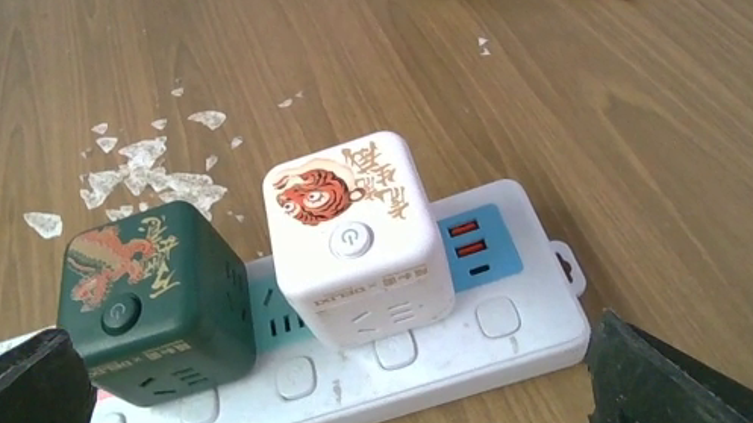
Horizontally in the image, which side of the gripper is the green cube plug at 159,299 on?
left

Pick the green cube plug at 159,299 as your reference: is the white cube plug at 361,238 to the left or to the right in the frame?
right

